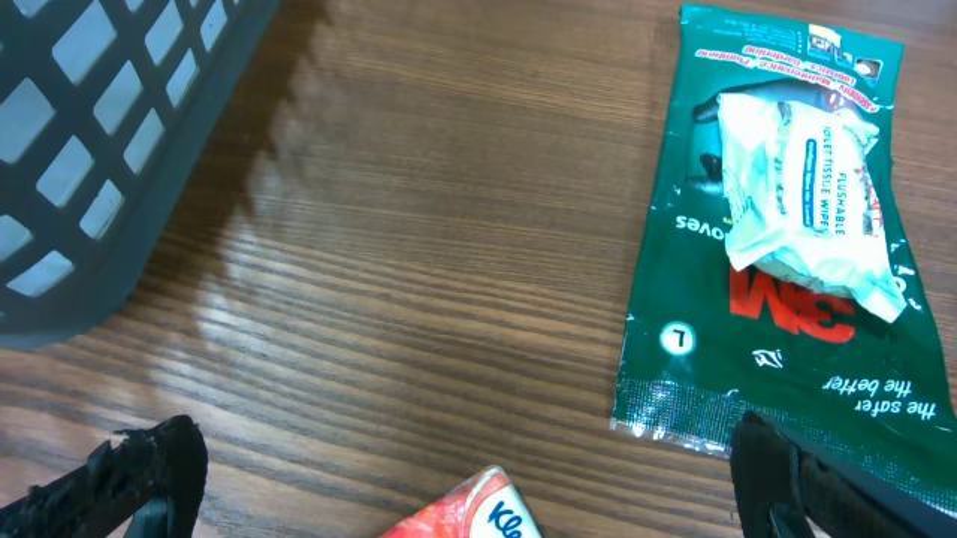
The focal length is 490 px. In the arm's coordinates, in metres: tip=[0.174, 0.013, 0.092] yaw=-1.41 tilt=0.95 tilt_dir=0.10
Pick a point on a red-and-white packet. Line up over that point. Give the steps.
Red-and-white packet: at (480, 513)
Spot straight below the gripper: (452, 484)
Offset right in the image ≈ 0.010 m
Offset up in the image ≈ -0.011 m
Image right, in the arm's axes = (cos(yaw), sin(yaw)) = (cos(-1.41), sin(-1.41)) = (0.160, -0.987)
Image up, in the arm's axes = (-sin(yaw), cos(yaw)) = (0.987, 0.160)
Move = offset right * image right + offset up * image up = 0.010 * (0.160, -0.987) + (-0.011) * (0.987, 0.160) = (-0.009, -0.012) m
Target = tip + move = (0.174, 0.013) + (-0.009, -0.012) = (0.165, 0.001) m
Length of the move = sqrt((-0.009)^2 + (-0.012)^2) = 0.015 m
Already lined up (within 0.02 m)? 0.015 < 0.02, so yes
